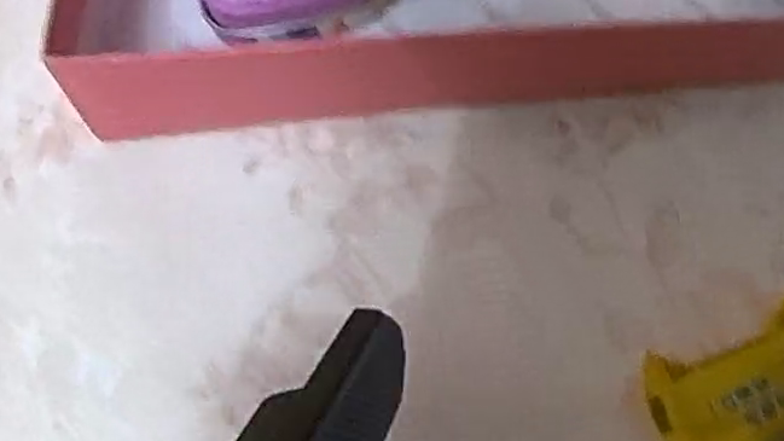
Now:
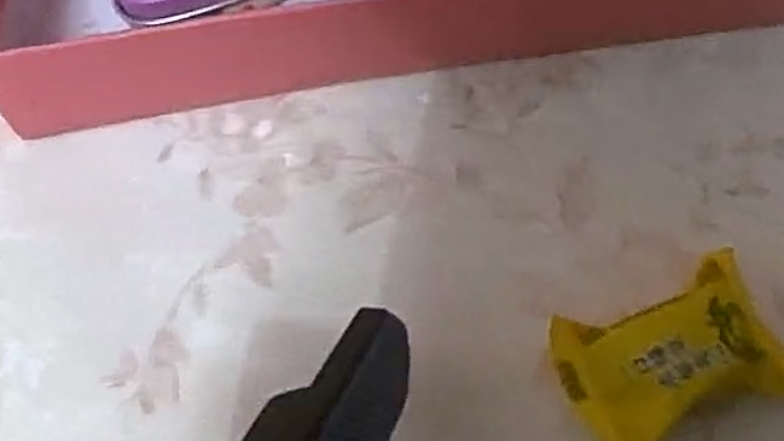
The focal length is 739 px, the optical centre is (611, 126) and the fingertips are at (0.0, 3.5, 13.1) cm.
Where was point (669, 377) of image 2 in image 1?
[754, 415]
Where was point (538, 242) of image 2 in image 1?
[625, 278]
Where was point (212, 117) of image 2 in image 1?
[300, 133]
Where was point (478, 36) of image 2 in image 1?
[574, 73]
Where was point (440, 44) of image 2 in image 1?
[536, 78]
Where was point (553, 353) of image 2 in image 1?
[645, 388]
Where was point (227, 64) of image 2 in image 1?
[322, 84]
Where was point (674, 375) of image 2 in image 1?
[758, 413]
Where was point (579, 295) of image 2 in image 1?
[663, 332]
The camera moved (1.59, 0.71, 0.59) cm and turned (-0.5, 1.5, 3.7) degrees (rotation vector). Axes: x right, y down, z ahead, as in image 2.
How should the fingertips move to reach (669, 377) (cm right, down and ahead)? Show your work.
Match in image 1: (754, 415)
Lens distortion: too large to triangulate
Depth ≈ 12.0 cm
Right of the camera ≈ 1.0 cm
Down from the camera ≈ 4.3 cm
Offset = (right, down, depth) - fingertips = (1.0, 4.3, 12.0) - (0.0, 3.5, 13.1) = (1.0, 0.8, -1.1) cm
Between the fingers? yes
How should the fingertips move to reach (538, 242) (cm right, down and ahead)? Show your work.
Match in image 1: (625, 278)
Lens distortion: small
Without the rotation = (625, 278) rotated by (0.5, -1.5, -3.7) degrees = (615, 271)
Shift in x = 615 - 538 = 77 px
Pixels from centre = 615 - 611 = 4 px
Depth = (focal length * move right - pixels from centre * move ahead) / shift = (739 * 1.59 - 4 * 0.59) / 77 = (1175.01 - 2.36) / 77 = 1172.65 / 77 = 15.2 cm
Right of the camera = (x - centre x) * depth / focal length = (538 - 611) * 15.2 / 739 = -1.5 cm
Down from the camera = (y - centre y) * depth / focal length = (242 - 126) * 15.2 / 739 = 2.4 cm
Offset = (right, down, depth) - fingertips = (-1.5, 2.4, 15.2) - (0.0, 3.5, 13.1) = (-1.5, -1.1, 2.1) cm
Between the fingers? no
